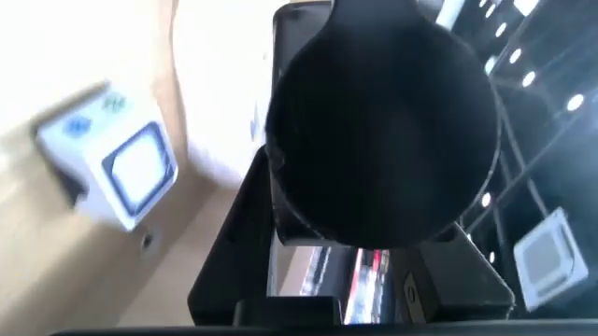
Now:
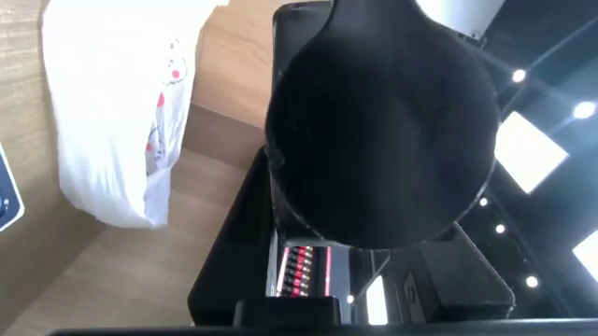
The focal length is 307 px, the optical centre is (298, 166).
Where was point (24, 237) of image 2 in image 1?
[171, 191]
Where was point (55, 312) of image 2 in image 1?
[195, 245]
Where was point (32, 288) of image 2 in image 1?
[178, 228]
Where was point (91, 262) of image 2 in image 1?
[213, 211]
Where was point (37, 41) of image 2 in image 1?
[171, 46]
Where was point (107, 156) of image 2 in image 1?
[222, 129]
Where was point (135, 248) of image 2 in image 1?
hidden
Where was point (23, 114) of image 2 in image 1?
[166, 101]
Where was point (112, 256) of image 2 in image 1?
[227, 206]
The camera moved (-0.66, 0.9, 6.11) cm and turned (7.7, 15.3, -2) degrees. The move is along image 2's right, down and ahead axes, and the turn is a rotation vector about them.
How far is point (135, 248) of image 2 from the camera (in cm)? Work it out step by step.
Match in image 1: hidden, so can't triangulate
Estimated depth ~ 55.1 cm
